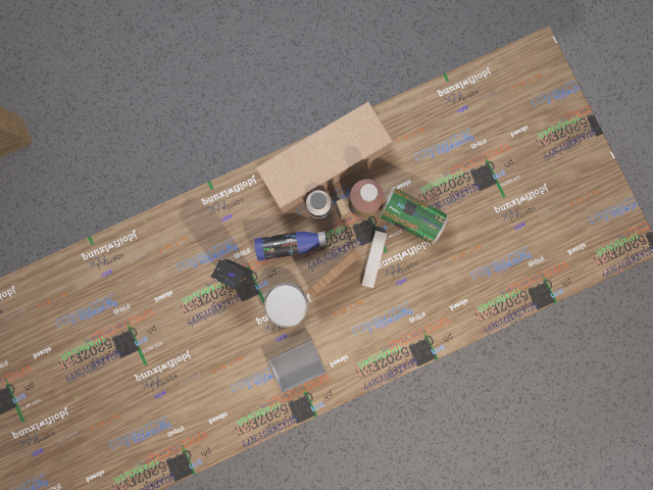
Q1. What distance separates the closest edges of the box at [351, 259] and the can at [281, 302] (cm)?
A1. 1.1 cm

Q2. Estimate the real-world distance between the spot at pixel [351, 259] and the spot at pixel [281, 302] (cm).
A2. 16.4 cm

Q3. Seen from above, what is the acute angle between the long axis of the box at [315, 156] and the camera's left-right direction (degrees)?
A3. 31 degrees

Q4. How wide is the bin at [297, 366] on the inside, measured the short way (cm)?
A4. 6.5 cm

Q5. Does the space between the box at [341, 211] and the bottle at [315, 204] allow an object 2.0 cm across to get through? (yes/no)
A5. No

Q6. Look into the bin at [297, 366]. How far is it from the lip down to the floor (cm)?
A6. 2.4 cm

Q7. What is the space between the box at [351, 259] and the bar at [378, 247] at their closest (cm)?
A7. 2.0 cm

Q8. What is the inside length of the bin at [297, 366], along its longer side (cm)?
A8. 9.1 cm

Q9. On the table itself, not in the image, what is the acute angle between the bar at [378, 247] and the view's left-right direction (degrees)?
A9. 76 degrees

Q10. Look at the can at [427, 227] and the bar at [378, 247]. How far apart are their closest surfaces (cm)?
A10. 2.3 cm

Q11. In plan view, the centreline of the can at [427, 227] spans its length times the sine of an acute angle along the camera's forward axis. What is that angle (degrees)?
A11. 27 degrees

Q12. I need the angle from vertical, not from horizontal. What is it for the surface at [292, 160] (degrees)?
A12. 90 degrees

